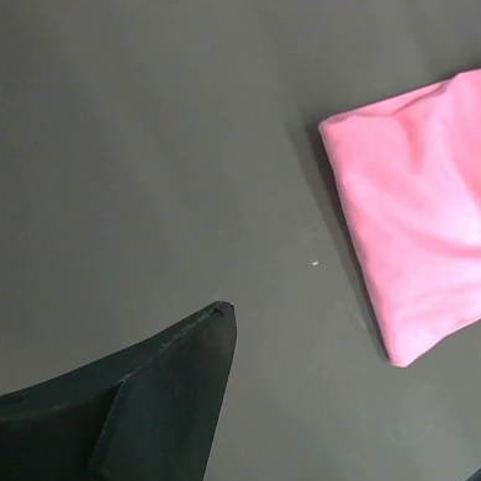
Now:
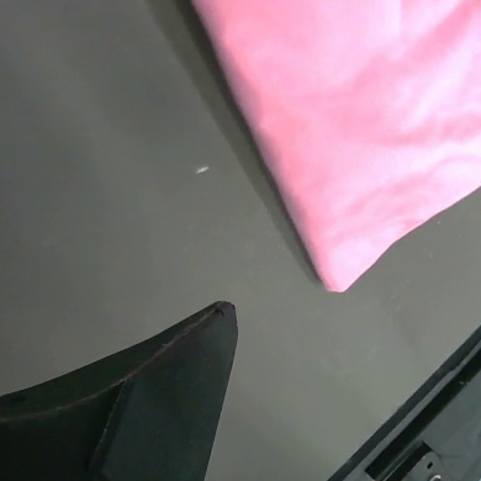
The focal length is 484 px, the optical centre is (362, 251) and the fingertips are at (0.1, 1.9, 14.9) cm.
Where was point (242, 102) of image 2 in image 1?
[348, 219]
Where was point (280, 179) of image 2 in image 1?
[367, 273]
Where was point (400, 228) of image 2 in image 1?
[454, 323]
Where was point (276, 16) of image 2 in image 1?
[378, 172]
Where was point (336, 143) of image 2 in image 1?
[411, 252]
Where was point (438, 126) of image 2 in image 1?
out of view
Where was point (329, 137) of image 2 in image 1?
[407, 247]
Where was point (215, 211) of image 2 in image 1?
[318, 293]
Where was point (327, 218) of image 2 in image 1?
[398, 304]
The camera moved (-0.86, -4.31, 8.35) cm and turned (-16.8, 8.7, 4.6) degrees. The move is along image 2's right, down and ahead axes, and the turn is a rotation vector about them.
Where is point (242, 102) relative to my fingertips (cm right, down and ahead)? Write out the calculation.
Match in image 1: (348, 219)
Lens distortion: small
Without the rotation = (348, 219) rotated by (16.8, -8.7, -4.6) degrees = (261, 72)
Shift in y = 72 - 102 = -30 px
Pixels from centre = 72 - 251 = -179 px
Depth = (focal length × move down - pixels from centre × move ahead) / shift = (484 × (-4.31) - (-179) × 8.35) / (-30) = (-2086.04 - (-1494.65)) / (-30) = -591.39 / (-30) = 19.7 cm
Right of the camera = (x - centre x) × depth / focal length = (242 - 362) × 19.7 / 484 = -4.9 cm
Down from the camera = (y - centre y) × depth / focal length = (102 - 251) × 19.7 / 484 = -6.1 cm
From the fingertips = (right, down, depth) - fingertips = (-4.9, -6.1, 19.7) - (0.1, 1.9, 14.9) = (-5.0, -8.0, 4.8) cm
Is that point where the fingertips would close? no
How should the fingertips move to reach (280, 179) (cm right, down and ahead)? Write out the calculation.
Match in image 1: (367, 273)
Lens distortion: small
Without the rotation = (367, 273) rotated by (16.8, -8.7, -4.6) degrees = (288, 130)
Shift in y = 130 - 179 = -49 px
Pixels from centre = 130 - 251 = -121 px
Depth = (focal length × move down - pixels from centre × move ahead) / shift = (484 × (-4.31) - (-121) × 8.35) / (-49) = (-2086.04 - (-1010.35)) / (-49) = -1075.69 / (-49) = 22.0 cm
Right of the camera = (x - centre x) × depth / focal length = (280 - 362) × 22.0 / 484 = -3.7 cm
Down from the camera = (y - centre y) × depth / focal length = (179 - 251) × 22.0 / 484 = -3.3 cm
From the fingertips = (right, down, depth) - fingertips = (-3.7, -3.3, 22.0) - (0.1, 1.9, 14.9) = (-3.8, -5.2, 7.1) cm
Is that point where the fingertips would close? no
